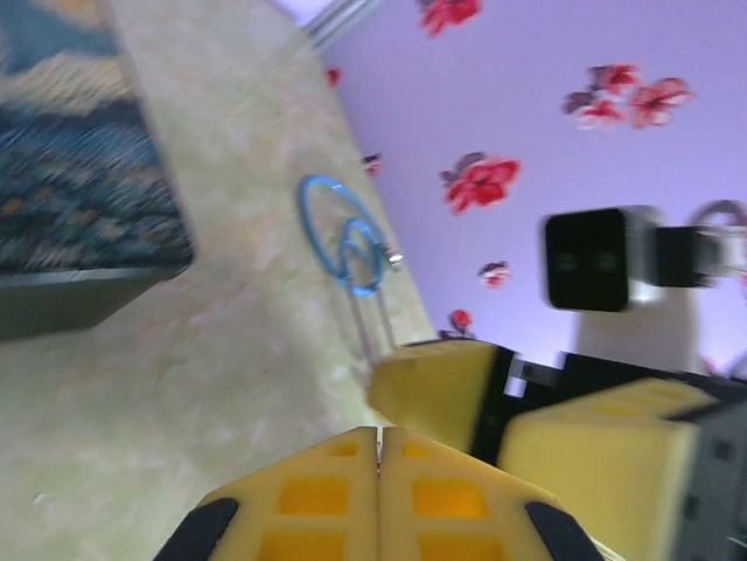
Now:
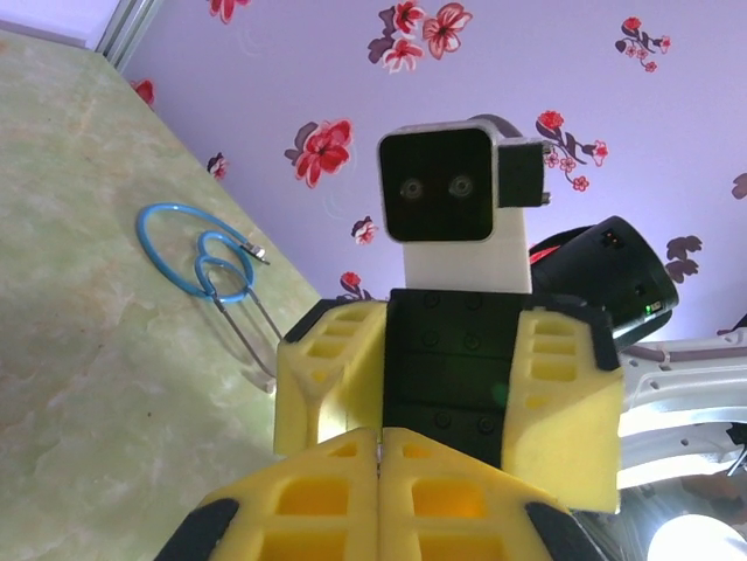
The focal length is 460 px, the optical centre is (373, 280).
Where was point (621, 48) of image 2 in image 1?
out of view
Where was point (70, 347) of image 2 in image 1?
[221, 274]
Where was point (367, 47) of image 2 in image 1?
[563, 97]
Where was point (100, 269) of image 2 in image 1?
[263, 214]
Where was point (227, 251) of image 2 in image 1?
[366, 244]
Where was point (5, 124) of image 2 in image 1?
[226, 59]
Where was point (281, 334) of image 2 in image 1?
[393, 344]
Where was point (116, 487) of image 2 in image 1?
[222, 431]
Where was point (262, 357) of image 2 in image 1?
[371, 358]
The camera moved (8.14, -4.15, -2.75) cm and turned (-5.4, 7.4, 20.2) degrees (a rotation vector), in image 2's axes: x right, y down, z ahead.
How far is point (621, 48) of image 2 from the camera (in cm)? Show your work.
Same point in image 1: out of view, so can't triangulate
Estimated depth ≈ 56.2 cm
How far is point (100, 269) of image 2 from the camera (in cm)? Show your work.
Same point in image 1: (263, 214)
Lens distortion: small
With the camera's turn undone = (263, 214) rotated by (5.4, -7.4, -20.2) degrees = (172, 222)
Disparity in x = 172 - 100 = 72 px
Pixels from centre = 172 - 373 = -201 px
Depth = (focal length * move right - pixels from centre * move ahead) / disparity = (460 * 8.14 - (-201) * (-2.75)) / 72 = (3744.4 - 552.75) / 72 = 3191.65 / 72 = 44.3 cm
